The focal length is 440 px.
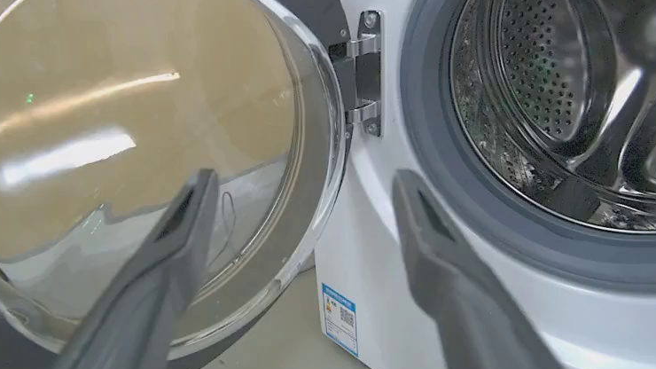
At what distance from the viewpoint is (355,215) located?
571mm

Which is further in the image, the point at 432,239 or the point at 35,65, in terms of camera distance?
the point at 35,65

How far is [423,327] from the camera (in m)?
0.564

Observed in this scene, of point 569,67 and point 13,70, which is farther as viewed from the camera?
point 569,67

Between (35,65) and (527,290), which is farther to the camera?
(527,290)

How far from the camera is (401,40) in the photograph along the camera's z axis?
44.9cm

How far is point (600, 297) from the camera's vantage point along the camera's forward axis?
403mm

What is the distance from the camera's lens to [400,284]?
1.845 ft

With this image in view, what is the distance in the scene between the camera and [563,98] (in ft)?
2.369

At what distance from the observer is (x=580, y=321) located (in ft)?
1.390

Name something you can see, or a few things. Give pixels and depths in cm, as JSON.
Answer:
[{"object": "sticker", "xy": [339, 319], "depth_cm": 69.5}]

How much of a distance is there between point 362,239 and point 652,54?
1.581ft

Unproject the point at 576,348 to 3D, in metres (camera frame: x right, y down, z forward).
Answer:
(0.235, 0.155, 0.432)

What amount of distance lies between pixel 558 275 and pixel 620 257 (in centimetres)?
5.7

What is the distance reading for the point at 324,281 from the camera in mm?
684

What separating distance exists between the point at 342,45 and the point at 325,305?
0.430 metres

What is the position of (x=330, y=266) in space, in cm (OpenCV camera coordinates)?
(0.2, 12.2, 66.0)

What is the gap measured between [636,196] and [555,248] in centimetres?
39.1
